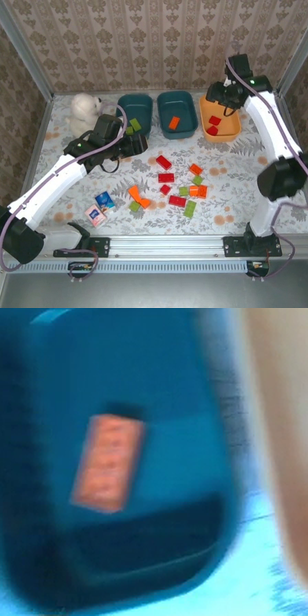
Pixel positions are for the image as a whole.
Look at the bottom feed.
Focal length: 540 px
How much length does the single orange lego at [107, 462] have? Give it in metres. 0.067 metres.
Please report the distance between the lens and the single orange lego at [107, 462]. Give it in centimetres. Roughly 37.6 centimetres.
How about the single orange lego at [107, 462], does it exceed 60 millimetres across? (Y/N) N
